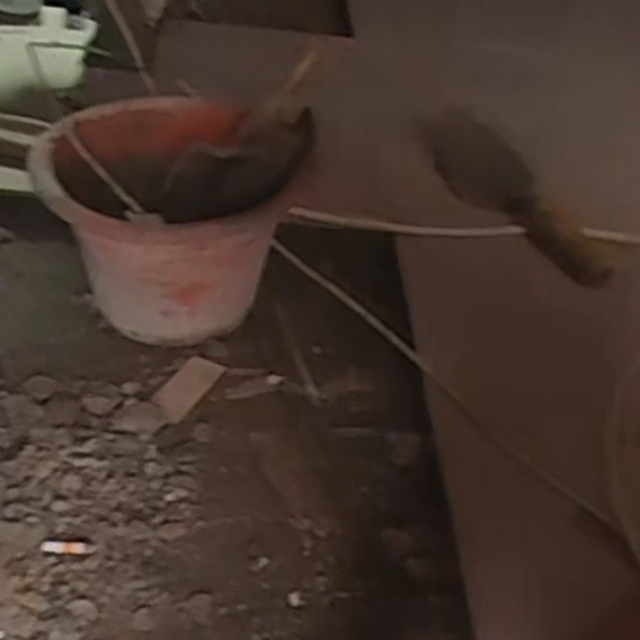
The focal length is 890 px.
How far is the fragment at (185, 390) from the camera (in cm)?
80.4
